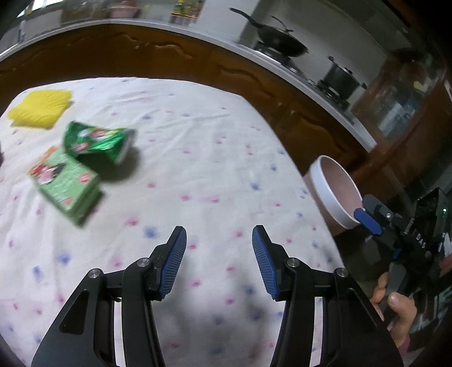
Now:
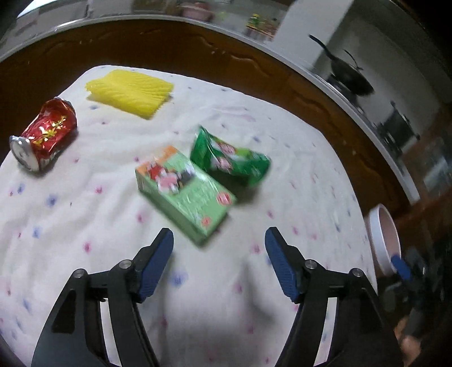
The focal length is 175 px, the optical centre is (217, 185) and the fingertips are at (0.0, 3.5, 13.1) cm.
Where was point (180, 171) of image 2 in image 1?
[55, 164]
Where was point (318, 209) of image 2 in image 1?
[223, 170]
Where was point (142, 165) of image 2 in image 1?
[32, 168]
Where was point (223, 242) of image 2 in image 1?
[98, 218]
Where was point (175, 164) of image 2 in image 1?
[52, 160]
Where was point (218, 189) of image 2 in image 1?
[82, 171]
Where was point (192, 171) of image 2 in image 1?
[64, 161]
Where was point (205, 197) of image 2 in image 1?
[70, 180]
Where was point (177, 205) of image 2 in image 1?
[50, 192]
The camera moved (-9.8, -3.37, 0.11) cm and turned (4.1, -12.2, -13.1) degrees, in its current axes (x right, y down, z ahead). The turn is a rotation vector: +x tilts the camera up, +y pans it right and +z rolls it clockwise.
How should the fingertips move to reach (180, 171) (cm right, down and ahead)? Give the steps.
Same point in image 1: (55, 164)
Lens distortion: too large to triangulate
Depth by eye ≈ 15.5 cm
Right of the camera = (x - centre x) * depth / focal length = (180 - 217) * 15.5 / 175 = -3.3 cm
Down from the camera = (y - centre y) * depth / focal length = (171 - 185) * 15.5 / 175 = -1.2 cm
Offset = (right, down, depth) - fingertips = (-3.3, -1.2, 15.5) - (0.0, 3.5, 13.1) = (-3.3, -4.7, 2.4) cm
Between the fingers? no
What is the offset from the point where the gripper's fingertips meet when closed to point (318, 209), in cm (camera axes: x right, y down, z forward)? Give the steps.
Same point in image 1: (223, 170)
Lens distortion: too large to triangulate
Depth by eye ≈ 24.0 cm
Right of the camera ≈ 15.9 cm
Down from the camera ≈ 3.7 cm
Offset = (right, down, depth) - fingertips = (15.9, 3.7, 24.0) - (0.0, 3.5, 13.1) = (15.9, 0.2, 10.9) cm
Between the fingers? no
